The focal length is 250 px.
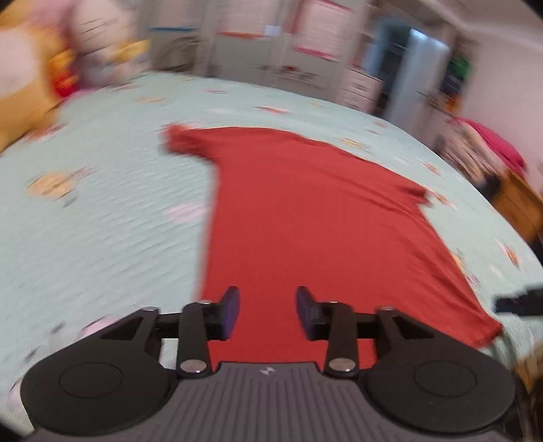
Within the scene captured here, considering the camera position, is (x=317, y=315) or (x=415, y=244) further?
(x=415, y=244)

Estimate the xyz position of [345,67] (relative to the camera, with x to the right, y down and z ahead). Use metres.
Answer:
(0.788, -1.623, 2.042)

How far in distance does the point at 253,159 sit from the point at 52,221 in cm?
38.4

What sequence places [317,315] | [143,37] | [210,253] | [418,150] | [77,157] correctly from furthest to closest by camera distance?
1. [143,37]
2. [418,150]
3. [77,157]
4. [210,253]
5. [317,315]

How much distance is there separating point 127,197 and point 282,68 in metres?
2.300

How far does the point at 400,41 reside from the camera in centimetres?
241.2

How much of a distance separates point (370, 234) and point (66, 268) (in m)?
0.431

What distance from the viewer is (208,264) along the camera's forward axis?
0.894 feet

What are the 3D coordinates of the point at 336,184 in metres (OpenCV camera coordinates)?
(0.143, -0.096, 0.503)

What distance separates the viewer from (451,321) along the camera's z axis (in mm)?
272

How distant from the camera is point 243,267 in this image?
0.920 feet

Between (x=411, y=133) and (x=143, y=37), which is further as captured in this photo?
(x=411, y=133)

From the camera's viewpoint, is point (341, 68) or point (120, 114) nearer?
point (120, 114)

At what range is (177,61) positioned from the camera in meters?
1.879

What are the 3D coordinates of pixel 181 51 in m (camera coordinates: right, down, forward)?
(-0.792, -1.668, 1.820)

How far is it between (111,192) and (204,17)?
2301mm

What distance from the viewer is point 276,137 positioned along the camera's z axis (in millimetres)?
619

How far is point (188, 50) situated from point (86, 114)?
72.51 inches

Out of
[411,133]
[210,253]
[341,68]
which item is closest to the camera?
[210,253]

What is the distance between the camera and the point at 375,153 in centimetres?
80.3

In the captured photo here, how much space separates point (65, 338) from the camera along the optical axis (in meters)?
0.159

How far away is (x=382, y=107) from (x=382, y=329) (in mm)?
4003

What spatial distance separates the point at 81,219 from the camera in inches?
10.69
